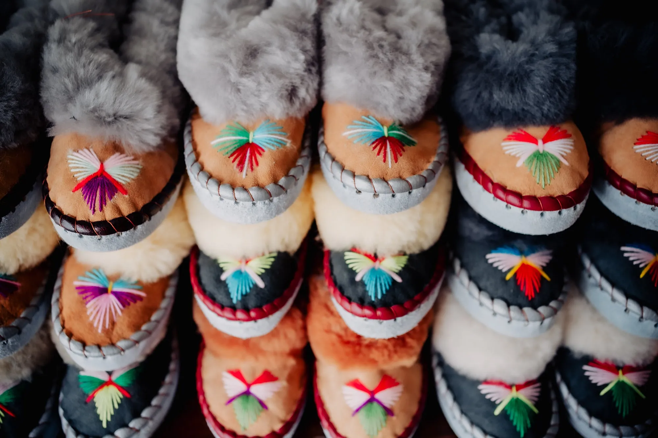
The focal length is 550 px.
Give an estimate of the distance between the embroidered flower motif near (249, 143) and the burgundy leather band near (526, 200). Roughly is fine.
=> about 8 inches
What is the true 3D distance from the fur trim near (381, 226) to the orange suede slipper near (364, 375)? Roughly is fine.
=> about 5 inches
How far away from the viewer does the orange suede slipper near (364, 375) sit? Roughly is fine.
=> about 19 inches
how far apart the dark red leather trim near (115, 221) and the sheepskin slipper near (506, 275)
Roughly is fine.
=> about 12 inches
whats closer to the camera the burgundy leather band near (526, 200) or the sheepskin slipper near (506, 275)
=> the burgundy leather band
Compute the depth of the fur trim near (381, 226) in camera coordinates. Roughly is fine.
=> about 17 inches
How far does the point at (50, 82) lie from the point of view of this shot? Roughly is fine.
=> about 15 inches
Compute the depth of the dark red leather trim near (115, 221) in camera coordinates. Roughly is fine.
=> about 15 inches
